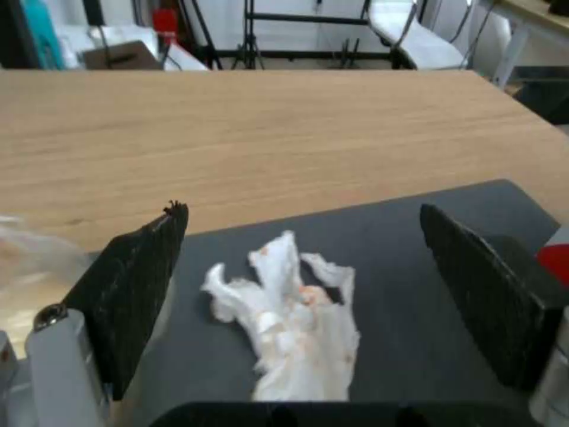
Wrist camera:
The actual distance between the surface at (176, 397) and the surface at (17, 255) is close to 14 cm.
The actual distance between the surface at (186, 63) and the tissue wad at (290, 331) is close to 147 cm.
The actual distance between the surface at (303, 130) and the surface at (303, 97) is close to 7 cm.
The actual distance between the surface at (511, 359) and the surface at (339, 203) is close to 19 cm.
